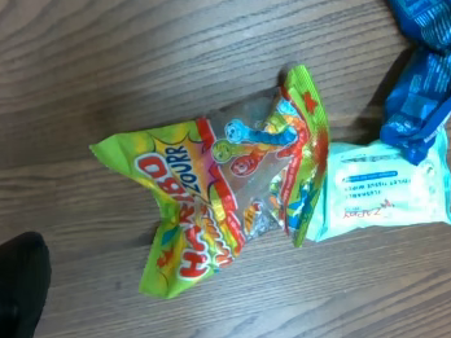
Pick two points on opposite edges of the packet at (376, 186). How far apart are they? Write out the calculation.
Real span: about 6.5 cm
Edges: (372, 143), (381, 224)
Apparent span = sqrt((381 - 372)^2 + (224 - 143)^2) = 81 px
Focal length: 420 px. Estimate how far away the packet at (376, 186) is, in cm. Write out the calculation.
Distance = focal length * real span / apparent span = 420 * 6.5 / 81 = 33.7 cm
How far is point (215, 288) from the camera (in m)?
0.349
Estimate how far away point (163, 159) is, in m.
0.282
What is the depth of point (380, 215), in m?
0.333
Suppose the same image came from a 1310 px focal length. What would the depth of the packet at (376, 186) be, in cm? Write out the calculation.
Distance = focal length * real span / apparent span = 1310 * 6.5 / 81 = 105.1 cm
